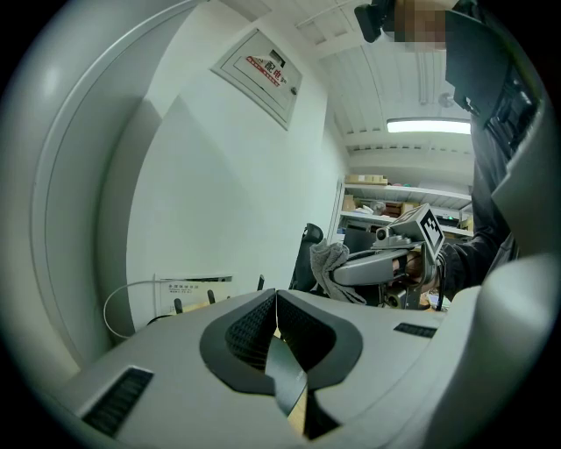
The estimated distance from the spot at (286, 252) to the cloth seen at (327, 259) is 27 inches.
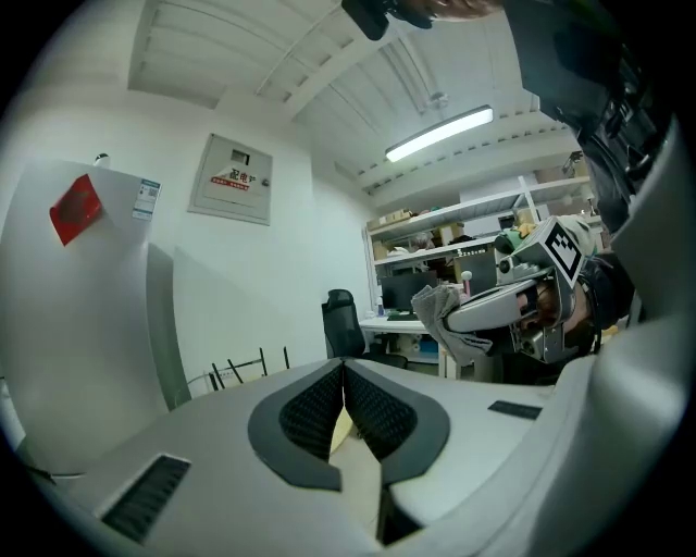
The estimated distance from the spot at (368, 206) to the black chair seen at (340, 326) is 85 inches.
